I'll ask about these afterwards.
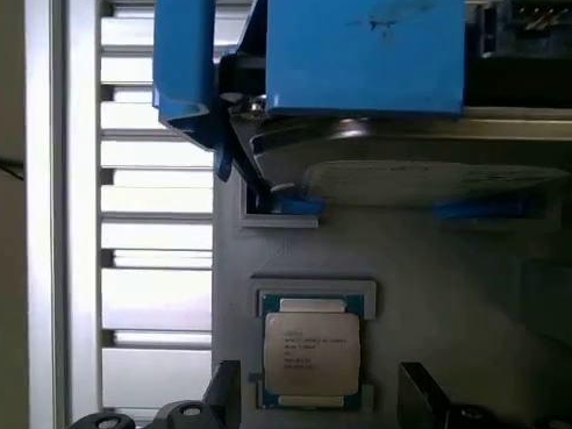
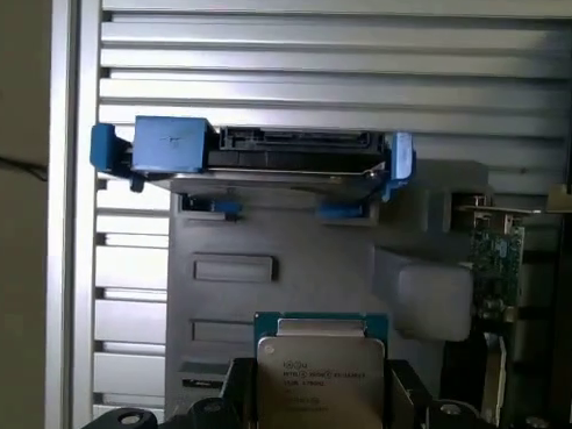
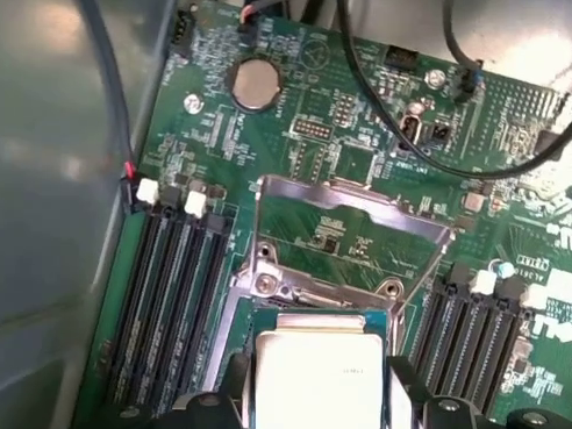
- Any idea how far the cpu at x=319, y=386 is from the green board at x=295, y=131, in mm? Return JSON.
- {"estimate_mm": 106}
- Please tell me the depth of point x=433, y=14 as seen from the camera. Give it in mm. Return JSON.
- {"estimate_mm": 207}
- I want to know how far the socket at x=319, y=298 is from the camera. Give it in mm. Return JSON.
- {"estimate_mm": 187}
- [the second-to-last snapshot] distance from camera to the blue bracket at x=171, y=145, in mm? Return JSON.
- {"estimate_mm": 163}
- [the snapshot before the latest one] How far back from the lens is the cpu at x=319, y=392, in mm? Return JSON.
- {"estimate_mm": 134}
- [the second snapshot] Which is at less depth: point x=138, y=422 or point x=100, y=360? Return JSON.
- {"estimate": "point x=138, y=422"}
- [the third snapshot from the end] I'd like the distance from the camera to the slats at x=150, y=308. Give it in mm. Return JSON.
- {"estimate_mm": 218}
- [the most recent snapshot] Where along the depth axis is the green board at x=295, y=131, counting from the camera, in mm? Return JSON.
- {"estimate_mm": 197}
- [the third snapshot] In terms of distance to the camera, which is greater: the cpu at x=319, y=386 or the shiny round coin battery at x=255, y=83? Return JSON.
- {"estimate": "shiny round coin battery"}
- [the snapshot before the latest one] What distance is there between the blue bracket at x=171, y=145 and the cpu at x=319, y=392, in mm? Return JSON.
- {"estimate_mm": 97}
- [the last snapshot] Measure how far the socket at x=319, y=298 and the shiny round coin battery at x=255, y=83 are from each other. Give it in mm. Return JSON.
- {"estimate_mm": 93}
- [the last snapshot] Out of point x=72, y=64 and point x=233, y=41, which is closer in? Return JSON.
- {"estimate": "point x=72, y=64"}
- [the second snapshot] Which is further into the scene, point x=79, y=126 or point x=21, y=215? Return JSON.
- {"estimate": "point x=21, y=215"}
